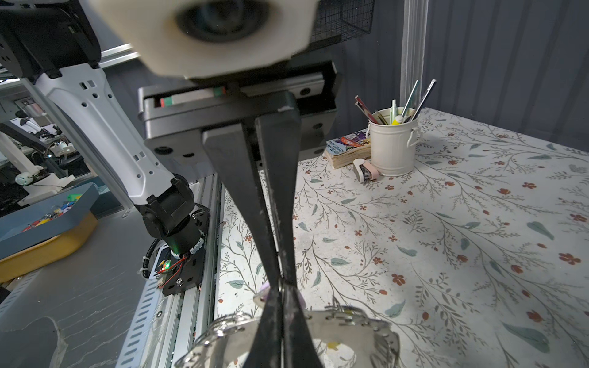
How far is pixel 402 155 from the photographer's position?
0.434m

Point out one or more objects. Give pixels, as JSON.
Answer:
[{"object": "lilac tag", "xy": [264, 294]}]

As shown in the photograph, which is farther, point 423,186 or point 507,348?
point 423,186

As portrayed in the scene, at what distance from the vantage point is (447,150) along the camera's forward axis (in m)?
0.484

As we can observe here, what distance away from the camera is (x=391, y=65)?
0.693 m

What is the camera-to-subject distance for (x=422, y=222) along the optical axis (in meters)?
0.351

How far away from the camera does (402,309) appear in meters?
0.260

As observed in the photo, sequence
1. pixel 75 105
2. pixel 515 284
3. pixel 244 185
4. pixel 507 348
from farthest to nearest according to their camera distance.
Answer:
1. pixel 75 105
2. pixel 515 284
3. pixel 507 348
4. pixel 244 185

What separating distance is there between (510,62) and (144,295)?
0.889 metres

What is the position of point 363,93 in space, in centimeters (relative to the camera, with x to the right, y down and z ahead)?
(27.7, -27.9, 71.4)

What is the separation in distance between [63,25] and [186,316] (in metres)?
0.411

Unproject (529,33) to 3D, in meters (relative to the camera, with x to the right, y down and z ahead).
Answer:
(0.502, -0.277, 0.421)

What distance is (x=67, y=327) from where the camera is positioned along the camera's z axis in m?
0.367

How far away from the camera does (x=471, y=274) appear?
0.271 m

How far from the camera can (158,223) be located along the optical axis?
1.190ft

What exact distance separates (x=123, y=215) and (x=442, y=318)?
2.600 ft

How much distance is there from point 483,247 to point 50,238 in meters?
0.882

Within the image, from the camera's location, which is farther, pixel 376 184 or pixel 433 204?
pixel 376 184
